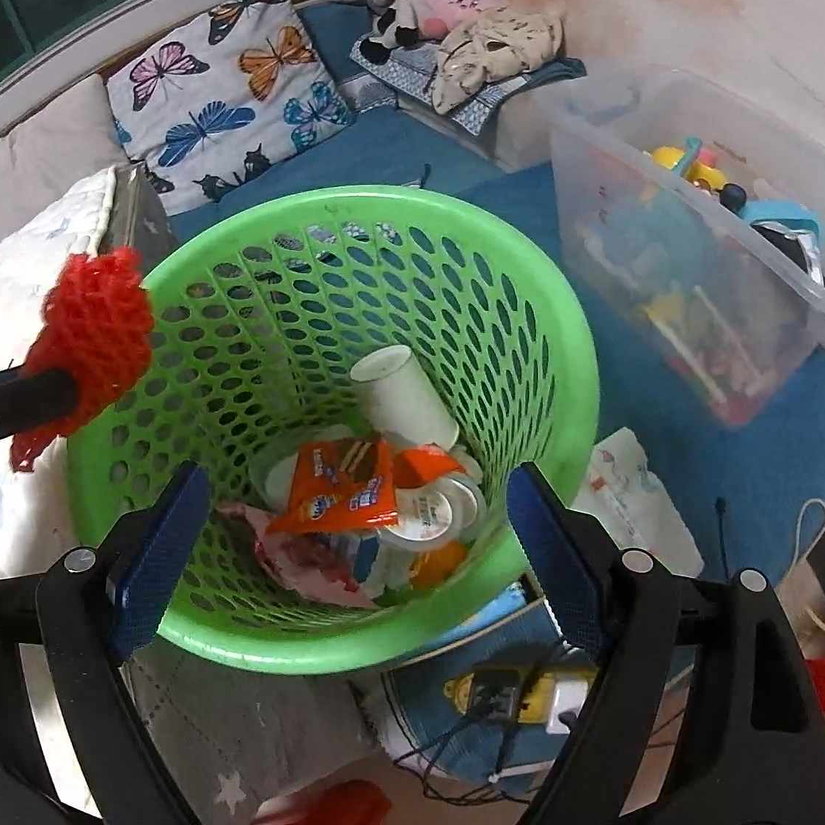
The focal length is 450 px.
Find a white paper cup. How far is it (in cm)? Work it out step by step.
Location: (400, 402)
Edge pixels: (371, 425), (433, 386)
Size in pixels = √((433 - 371)² + (425 - 386)²) = 73 px
Real size ≈ 5.5 cm
Depth = focal length · real size / size in pixels = 450 · 5.5 / 73 = 33.9 cm
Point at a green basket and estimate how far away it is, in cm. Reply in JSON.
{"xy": [270, 303], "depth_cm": 32.7}
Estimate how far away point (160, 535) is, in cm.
8.3
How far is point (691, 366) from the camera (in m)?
0.406
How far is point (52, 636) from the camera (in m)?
0.047
